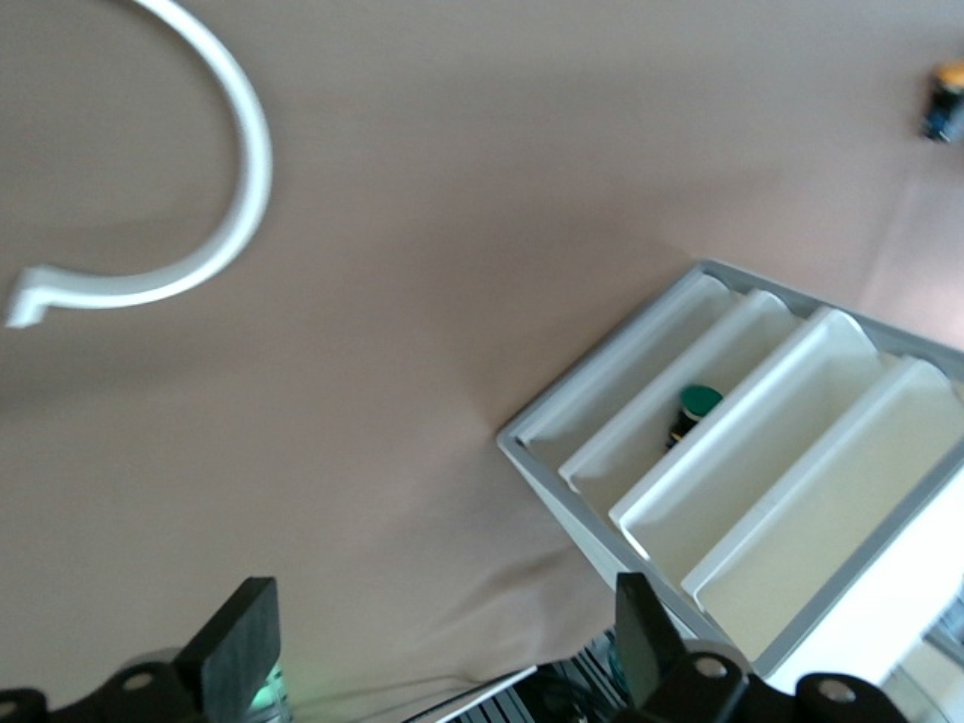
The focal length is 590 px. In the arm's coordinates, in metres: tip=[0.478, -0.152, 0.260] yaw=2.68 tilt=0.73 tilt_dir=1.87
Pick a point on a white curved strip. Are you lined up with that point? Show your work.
White curved strip: at (45, 286)
Going straight down, the gripper lands at: (235, 264)
Gap right in the picture: about -0.094 m
Gap up in the picture: about 0.015 m, after correcting for the viewing angle (in raw pixels, the point is below the landing spot)
Picture right, in the arm's axes = (cos(yaw), sin(yaw)) = (cos(2.68), sin(2.68)) = (-0.895, 0.445)
Picture up, in the arm's axes = (-sin(yaw), cos(yaw)) = (-0.445, -0.895)
Move = gap right * picture right + gap up * picture up = -0.094 * (-0.895, 0.445) + 0.015 * (-0.445, -0.895) = (0.077, -0.055) m
Target = tip + move = (0.478, -0.152) + (0.077, -0.055) = (0.555, -0.207) m
Length of the move = sqrt(0.077^2 + (-0.055)^2) = 0.095 m
Lined up (within 0.02 m)? 0.095 >= 0.02, so no
